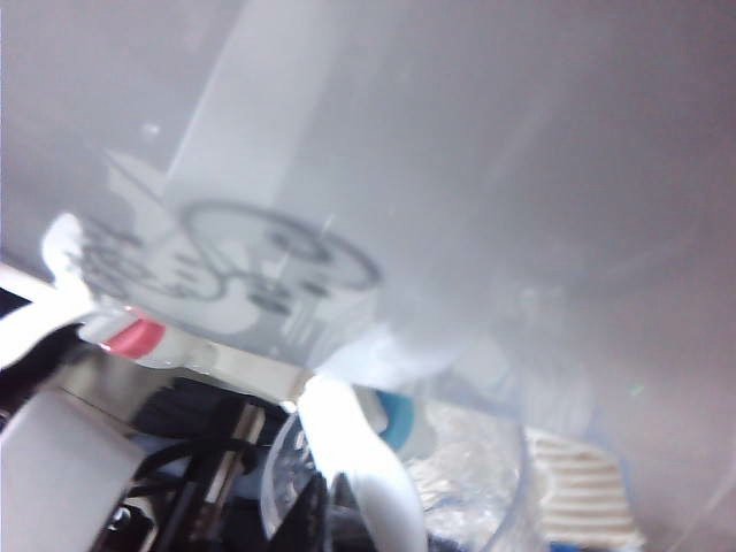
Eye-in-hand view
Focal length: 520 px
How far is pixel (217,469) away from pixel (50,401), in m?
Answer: roughly 0.094m
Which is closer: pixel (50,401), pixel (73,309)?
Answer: pixel (50,401)
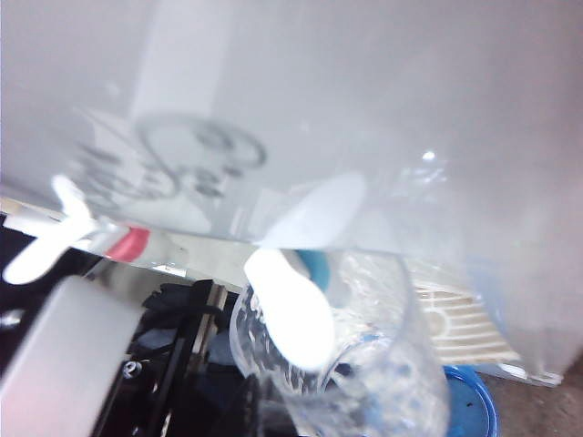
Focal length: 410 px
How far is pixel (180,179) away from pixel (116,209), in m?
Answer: roughly 0.062m
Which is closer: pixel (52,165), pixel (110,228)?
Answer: pixel (52,165)
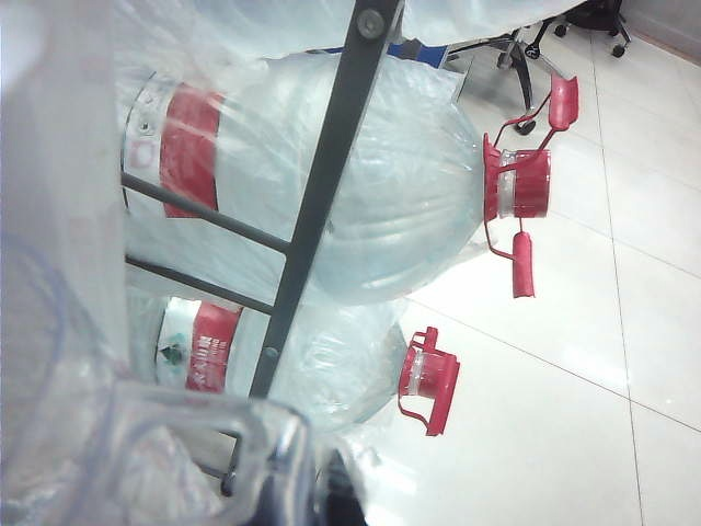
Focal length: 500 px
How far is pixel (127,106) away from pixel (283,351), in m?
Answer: roughly 0.274m
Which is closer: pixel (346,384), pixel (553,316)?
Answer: pixel (346,384)
